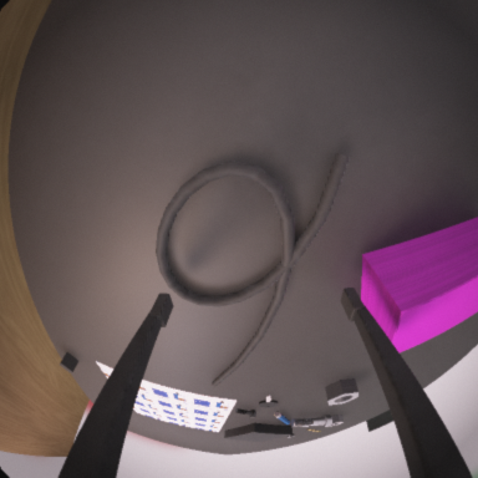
Using the gripper's own axes, the move from the fingertips to the bolt @ (x=323, y=421) is 12.0 cm right, 33.1 cm down and 0.8 cm forward.
The approach depth from the fingertips to the box @ (x=258, y=430) is about 1.1 cm.
Along the tool axis, the sheet of paper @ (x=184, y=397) sits beyond the tool tip by 2.5 cm.
Moving straight along its axis, the tool tip reaches the level of the key after 1.8 cm.
Compared with the fingertips, point (x=304, y=298) sits off to the side by 3.2 cm right.
To line the gripper up with the block @ (x=437, y=279), it needs to move 9.1 cm right.
